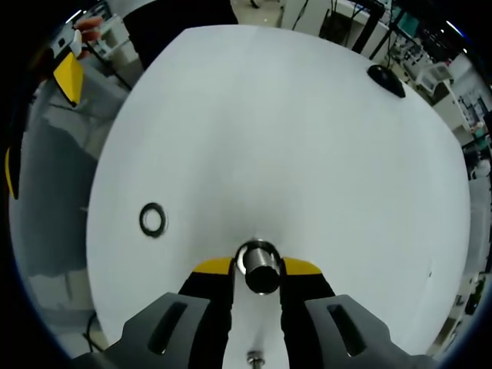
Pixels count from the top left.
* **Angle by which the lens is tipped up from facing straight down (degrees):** 13
